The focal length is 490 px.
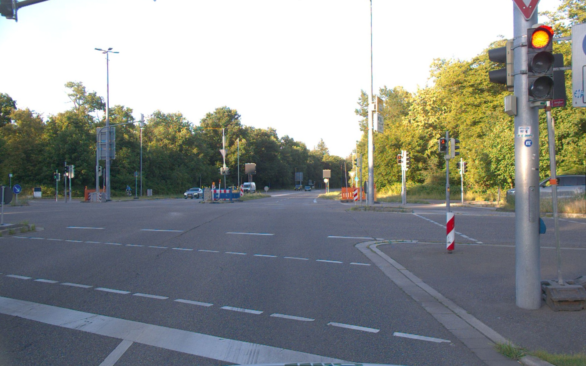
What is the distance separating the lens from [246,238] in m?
12.8

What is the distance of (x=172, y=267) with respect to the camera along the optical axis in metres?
8.66

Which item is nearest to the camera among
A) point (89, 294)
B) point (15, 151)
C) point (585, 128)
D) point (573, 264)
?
point (89, 294)

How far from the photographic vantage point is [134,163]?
79.7 meters

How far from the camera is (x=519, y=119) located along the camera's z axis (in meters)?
5.98

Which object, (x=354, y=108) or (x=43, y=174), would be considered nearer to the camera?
(x=43, y=174)

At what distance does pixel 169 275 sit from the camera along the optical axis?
7.95 meters

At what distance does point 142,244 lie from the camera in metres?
11.8

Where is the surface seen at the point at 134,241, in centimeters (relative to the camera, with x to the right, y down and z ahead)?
(-418, 149, 1258)

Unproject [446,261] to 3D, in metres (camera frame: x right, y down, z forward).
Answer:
(2.76, 1.45, 9.18)

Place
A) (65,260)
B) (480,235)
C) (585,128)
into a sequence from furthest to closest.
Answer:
(585,128) > (480,235) > (65,260)

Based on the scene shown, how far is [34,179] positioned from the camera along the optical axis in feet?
212

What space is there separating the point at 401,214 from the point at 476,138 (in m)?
29.2

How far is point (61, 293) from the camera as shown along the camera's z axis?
264 inches

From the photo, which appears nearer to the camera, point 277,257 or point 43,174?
point 277,257

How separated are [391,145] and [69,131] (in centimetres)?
4238

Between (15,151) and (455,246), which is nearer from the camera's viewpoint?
(455,246)

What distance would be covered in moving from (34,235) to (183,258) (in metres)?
7.18

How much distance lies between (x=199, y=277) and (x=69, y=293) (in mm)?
1871

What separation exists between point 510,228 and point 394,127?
51015mm

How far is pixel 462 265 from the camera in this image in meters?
8.72

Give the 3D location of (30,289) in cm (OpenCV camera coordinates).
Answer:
(-376, 148, 694)

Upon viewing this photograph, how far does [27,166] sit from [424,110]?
53629 mm
